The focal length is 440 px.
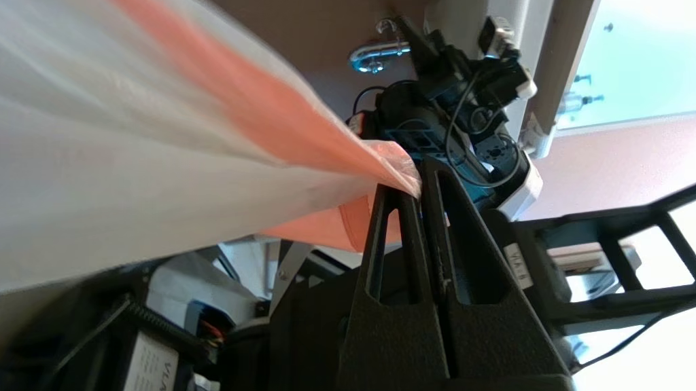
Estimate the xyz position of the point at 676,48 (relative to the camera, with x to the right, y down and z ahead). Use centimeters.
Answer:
(105.1, -47.1, 132.3)

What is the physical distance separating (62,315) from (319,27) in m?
0.877

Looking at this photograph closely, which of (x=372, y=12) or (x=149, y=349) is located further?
(x=372, y=12)

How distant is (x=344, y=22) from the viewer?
1.129 m

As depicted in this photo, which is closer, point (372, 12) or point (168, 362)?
point (168, 362)

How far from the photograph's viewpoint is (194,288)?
0.624 m

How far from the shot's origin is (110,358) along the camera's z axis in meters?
0.464

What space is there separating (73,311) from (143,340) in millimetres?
80

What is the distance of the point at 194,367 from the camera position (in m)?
0.560

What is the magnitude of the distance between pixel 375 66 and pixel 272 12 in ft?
1.011

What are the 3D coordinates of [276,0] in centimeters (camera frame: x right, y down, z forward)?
(-16.7, -46.8, 106.4)

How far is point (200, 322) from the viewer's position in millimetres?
624

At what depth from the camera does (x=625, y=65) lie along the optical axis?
137.1 cm

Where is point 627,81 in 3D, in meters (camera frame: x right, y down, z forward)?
(0.953, -0.391, 1.427)

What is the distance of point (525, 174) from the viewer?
0.733 metres

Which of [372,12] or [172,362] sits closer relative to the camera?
[172,362]

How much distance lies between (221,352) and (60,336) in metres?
0.179

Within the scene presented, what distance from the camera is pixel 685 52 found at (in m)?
1.340

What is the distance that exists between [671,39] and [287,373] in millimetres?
1515

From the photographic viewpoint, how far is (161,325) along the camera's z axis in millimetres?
505

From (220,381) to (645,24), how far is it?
1.455m
